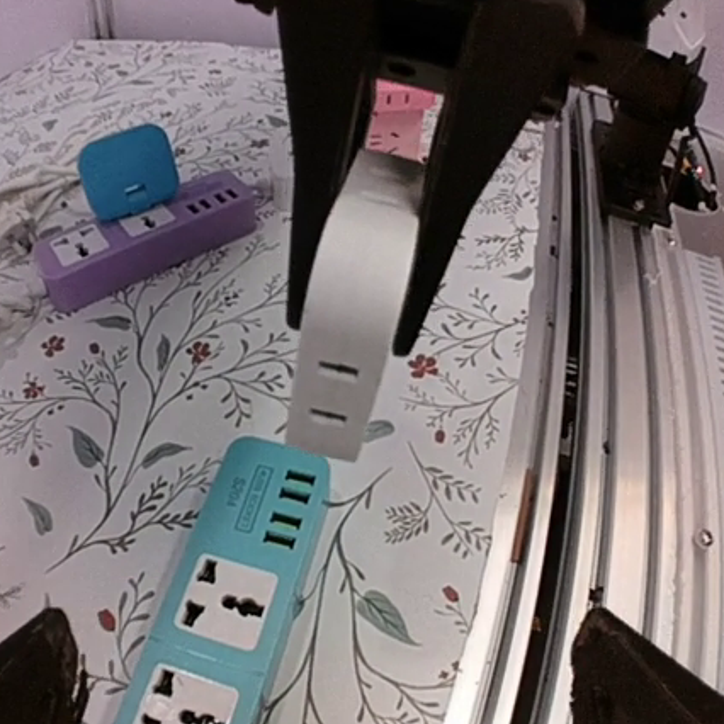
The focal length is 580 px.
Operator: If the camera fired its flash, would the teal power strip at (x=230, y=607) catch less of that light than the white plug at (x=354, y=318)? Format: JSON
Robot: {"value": "yes"}
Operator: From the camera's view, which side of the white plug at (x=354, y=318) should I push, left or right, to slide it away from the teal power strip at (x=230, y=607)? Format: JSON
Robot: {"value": "left"}
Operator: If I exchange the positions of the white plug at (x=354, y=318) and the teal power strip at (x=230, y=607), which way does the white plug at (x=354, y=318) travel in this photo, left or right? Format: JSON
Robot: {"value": "left"}
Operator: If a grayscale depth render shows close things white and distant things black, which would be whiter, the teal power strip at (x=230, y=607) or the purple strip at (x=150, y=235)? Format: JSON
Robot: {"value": "the teal power strip"}
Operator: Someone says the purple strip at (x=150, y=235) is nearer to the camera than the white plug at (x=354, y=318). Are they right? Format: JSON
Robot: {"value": "no"}
